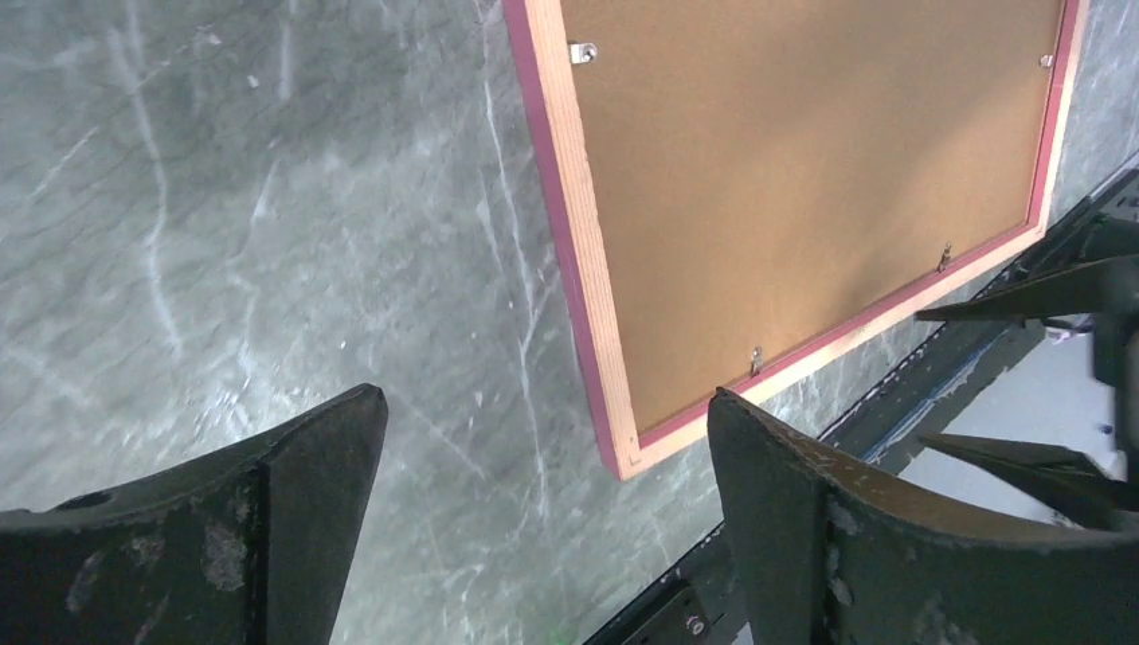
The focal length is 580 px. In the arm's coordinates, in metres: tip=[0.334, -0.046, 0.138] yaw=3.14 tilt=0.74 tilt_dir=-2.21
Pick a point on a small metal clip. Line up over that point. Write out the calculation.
Small metal clip: at (583, 50)
Spot straight below the gripper: (420, 286)
Gap right in the image ~ 0.074 m
Gap up in the image ~ 0.098 m
Image right, in the arm's axes = (cos(yaw), sin(yaw)) = (cos(3.14), sin(3.14)) = (-1.000, 0.002)
Image up, in the arm's axes = (-sin(yaw), cos(yaw)) = (-0.002, -1.000)
Move = gap right * image right + gap up * image up = 0.074 * (-1.000, 0.002) + 0.098 * (-0.002, -1.000) = (-0.074, -0.098) m
New position = tip + move = (0.334, -0.046) + (-0.074, -0.098) = (0.260, -0.144) m
Length of the move = sqrt((-0.074)**2 + (-0.098)**2) = 0.123 m
Lined up to begin with (within 0.02 m)? 0.123 >= 0.02, so no
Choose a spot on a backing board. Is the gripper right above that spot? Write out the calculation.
Backing board: at (789, 147)
Spot straight below the gripper: (420, 286)
Gap right in the image ~ 0.216 m
Gap up in the image ~ 0.058 m
Image right, in the arm's axes = (cos(yaw), sin(yaw)) = (cos(3.14), sin(3.14)) = (-1.000, 0.002)
Image up, in the arm's axes = (-sin(yaw), cos(yaw)) = (-0.002, -1.000)
Move = gap right * image right + gap up * image up = 0.216 * (-1.000, 0.002) + 0.058 * (-0.002, -1.000) = (-0.216, -0.058) m
New position = tip + move = (0.334, -0.046) + (-0.216, -0.058) = (0.118, -0.104) m
Length of the move = sqrt((-0.216)**2 + (-0.058)**2) = 0.224 m
Lined up (within 0.02 m)? 0.224 >= 0.02, so no
